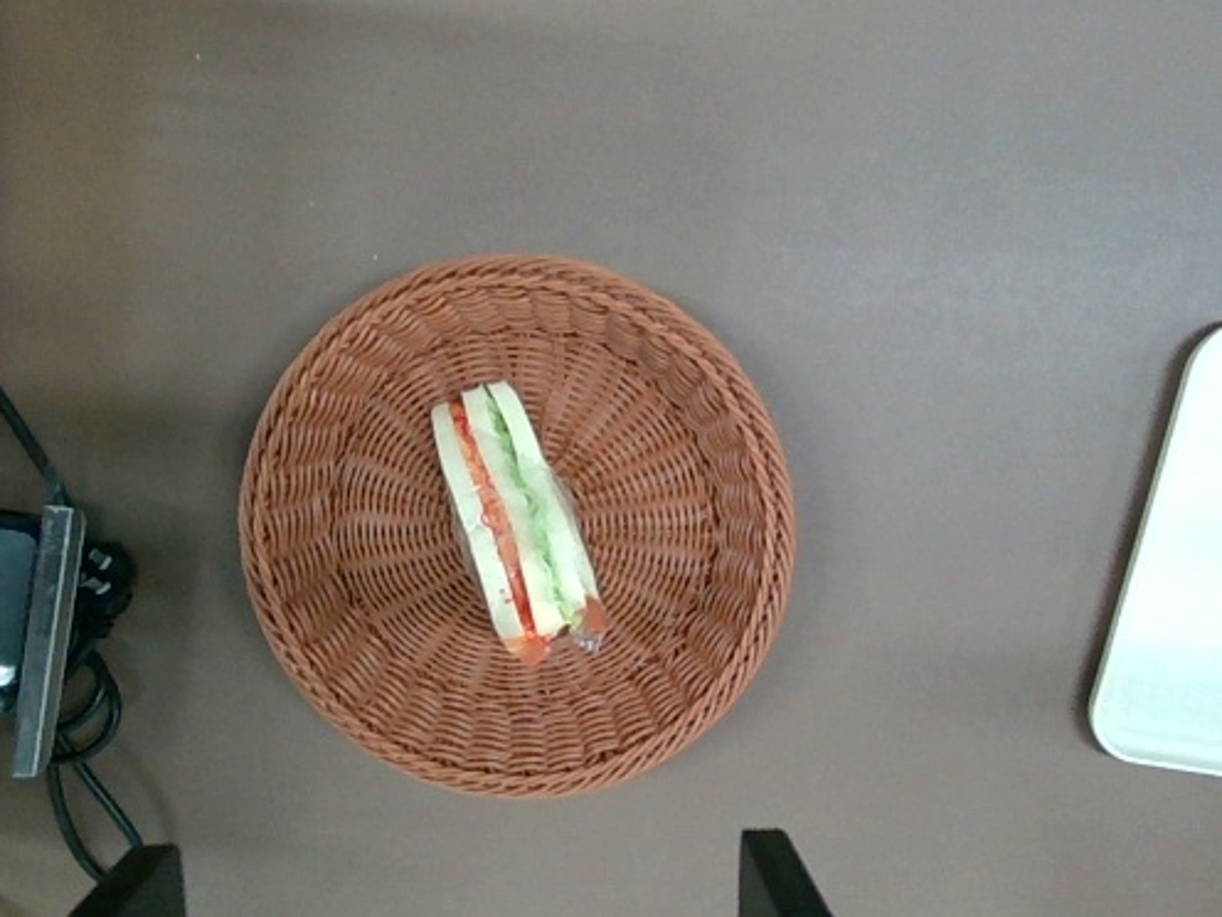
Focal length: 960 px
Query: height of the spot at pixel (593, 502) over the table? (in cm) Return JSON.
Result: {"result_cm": 1.9}
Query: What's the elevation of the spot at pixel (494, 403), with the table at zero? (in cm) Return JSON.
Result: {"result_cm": 5.5}
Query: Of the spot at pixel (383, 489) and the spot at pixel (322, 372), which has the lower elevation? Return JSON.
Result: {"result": "spot at pixel (383, 489)"}
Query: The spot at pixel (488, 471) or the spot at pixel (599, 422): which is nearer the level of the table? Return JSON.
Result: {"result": "spot at pixel (599, 422)"}
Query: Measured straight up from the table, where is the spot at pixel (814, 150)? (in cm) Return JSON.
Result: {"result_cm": 0.0}
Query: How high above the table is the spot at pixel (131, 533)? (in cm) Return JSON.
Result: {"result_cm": 0.0}
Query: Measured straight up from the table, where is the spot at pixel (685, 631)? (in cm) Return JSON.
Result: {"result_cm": 1.8}
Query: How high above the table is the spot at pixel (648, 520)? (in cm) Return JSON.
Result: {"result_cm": 1.7}
